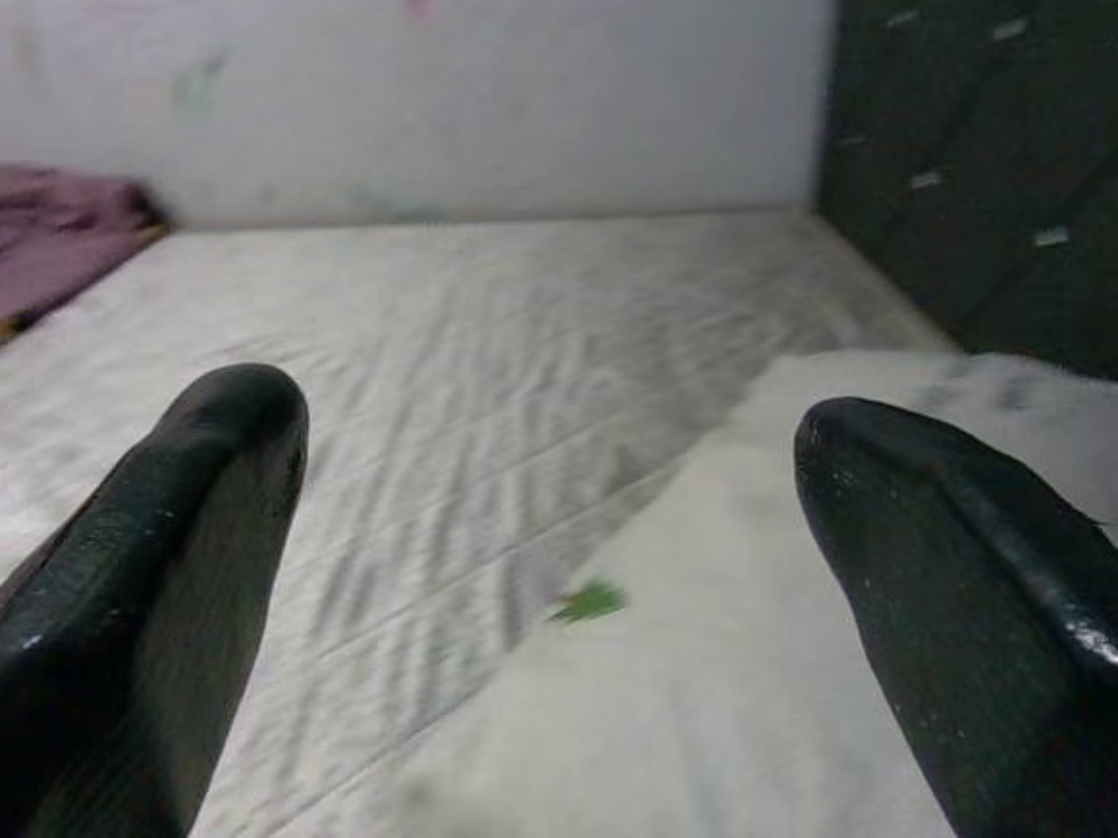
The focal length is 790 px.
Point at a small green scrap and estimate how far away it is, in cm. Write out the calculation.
Location: (602, 598)
Endpoints: (557, 611), (621, 590)
Span in pixels = sqrt((621 - 557)^2 + (611 - 590)^2) = 67 px
True span ≈ 3.9 cm
Distance from the camera = focal length * true span / span in pixels = 790 * 3.9 / 67 = 46.0 cm
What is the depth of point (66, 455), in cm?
83.2
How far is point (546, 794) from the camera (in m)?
0.347
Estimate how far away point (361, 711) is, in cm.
52.2
